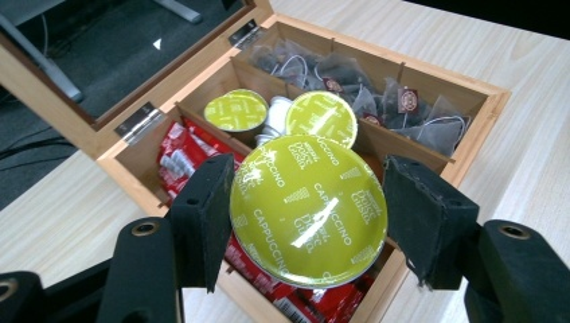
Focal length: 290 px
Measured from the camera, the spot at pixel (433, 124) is 9.0 inches away.
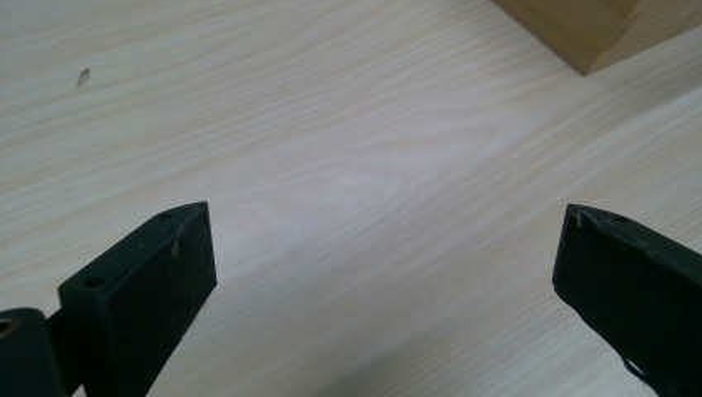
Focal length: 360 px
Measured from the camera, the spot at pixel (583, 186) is 6.8 inches away.
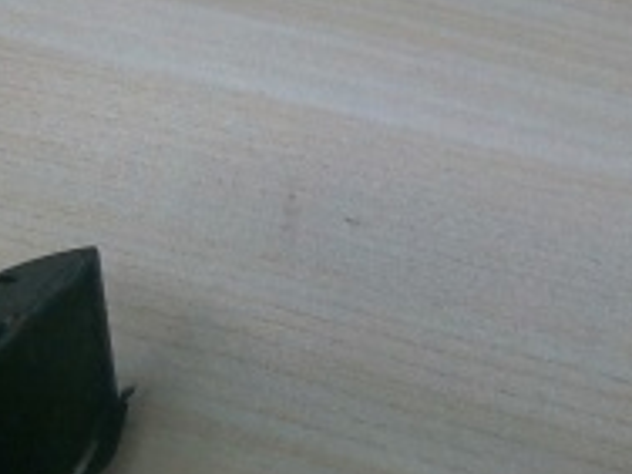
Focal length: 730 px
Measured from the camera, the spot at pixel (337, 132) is 4.6 inches away.
